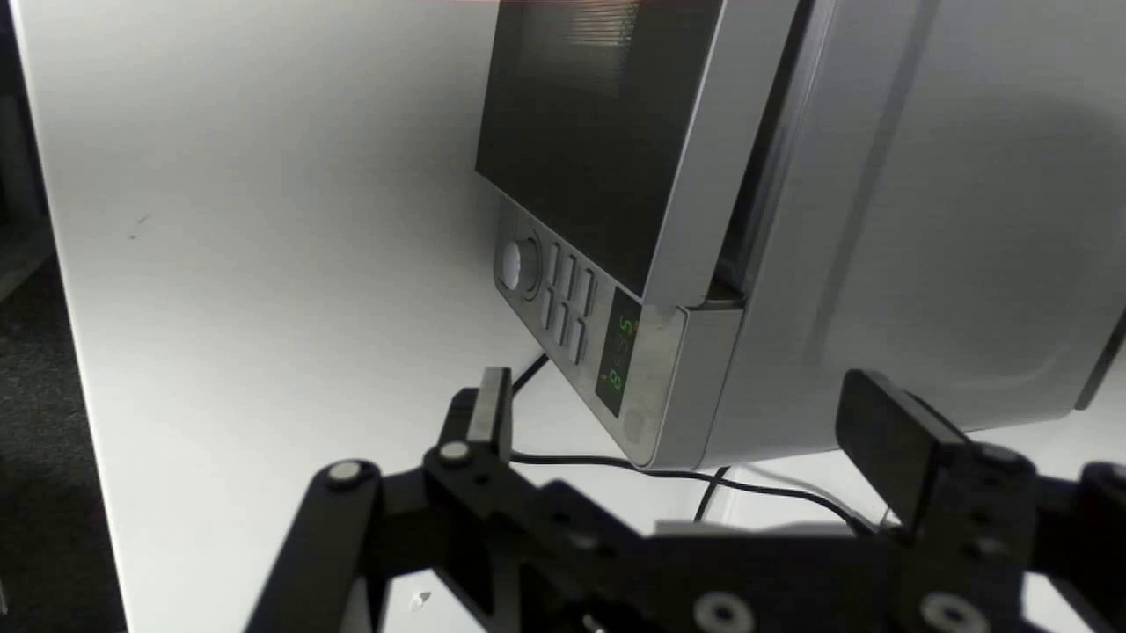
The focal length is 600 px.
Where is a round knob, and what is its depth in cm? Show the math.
Pixel: (522, 253)
Edge pixels: (520, 240), (520, 290)
Size in pixels = 290 - 240 = 50 px
True size ≈ 3.0 cm
Depth = focal length × true size / size in pixels = 600 × 3.0 / 50 = 36.0 cm
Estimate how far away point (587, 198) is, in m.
0.257
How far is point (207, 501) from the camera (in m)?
0.456
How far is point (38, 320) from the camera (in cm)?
119.5
